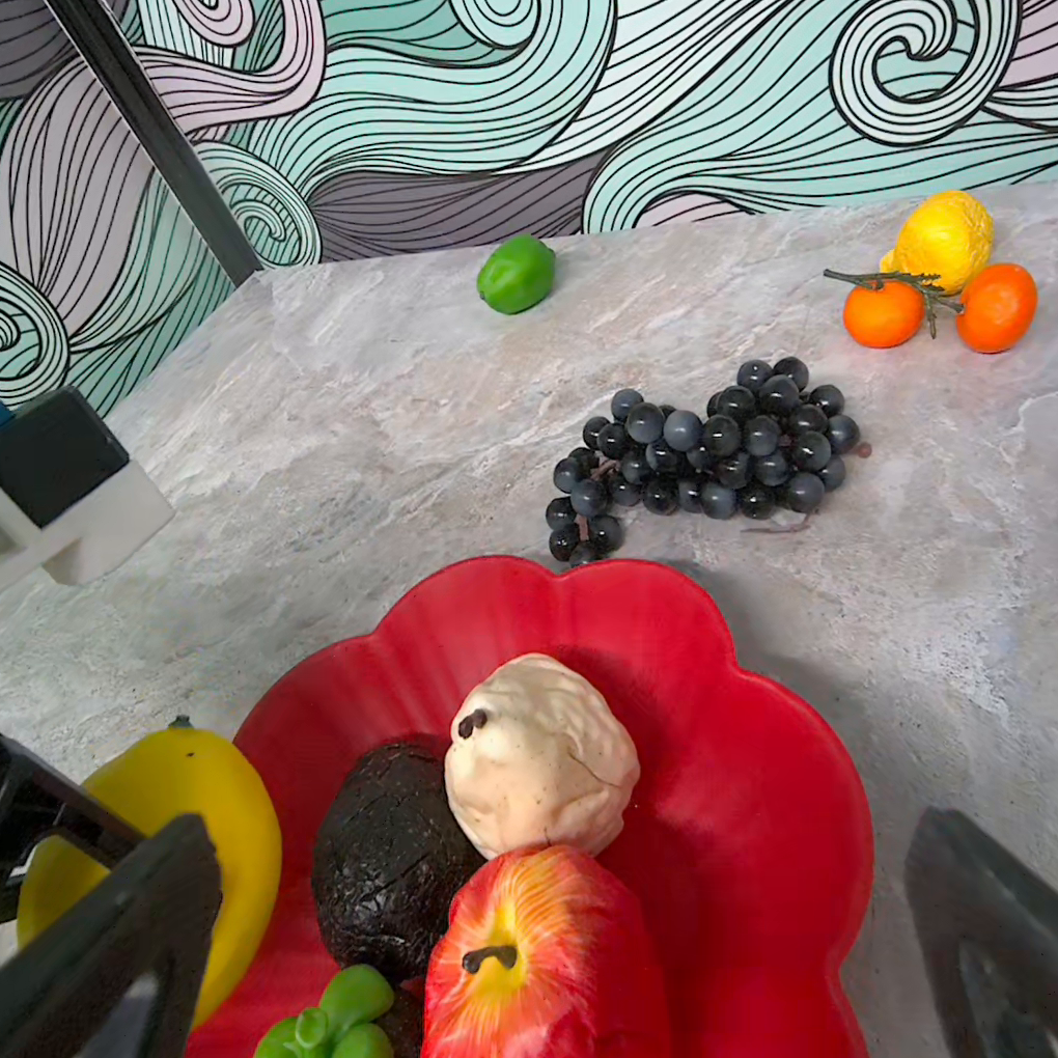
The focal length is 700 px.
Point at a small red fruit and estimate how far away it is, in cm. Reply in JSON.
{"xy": [549, 1007], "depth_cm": 18.3}
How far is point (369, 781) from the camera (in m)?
0.268
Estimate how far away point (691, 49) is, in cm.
54.1
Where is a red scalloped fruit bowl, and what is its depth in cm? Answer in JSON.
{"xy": [743, 846], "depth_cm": 24.1}
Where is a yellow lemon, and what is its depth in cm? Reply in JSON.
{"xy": [950, 229], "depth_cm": 40.1}
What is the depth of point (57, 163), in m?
0.676
